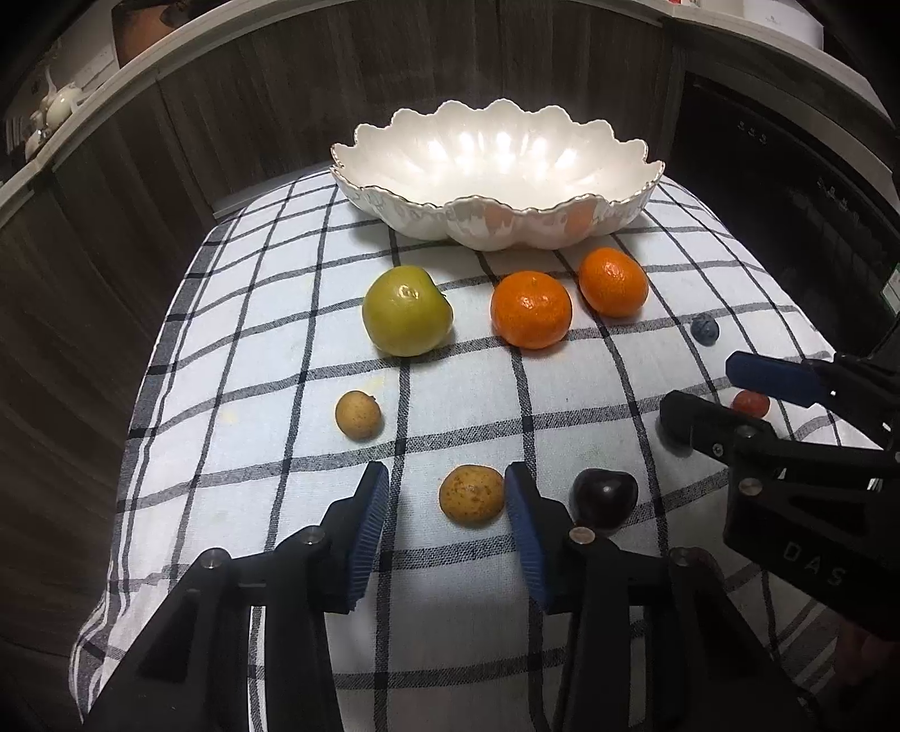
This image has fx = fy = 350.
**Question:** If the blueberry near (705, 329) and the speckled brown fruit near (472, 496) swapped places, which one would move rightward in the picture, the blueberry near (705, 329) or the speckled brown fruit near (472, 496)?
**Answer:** the speckled brown fruit

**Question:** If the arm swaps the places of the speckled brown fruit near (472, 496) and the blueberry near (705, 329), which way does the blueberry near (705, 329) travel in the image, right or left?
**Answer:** left

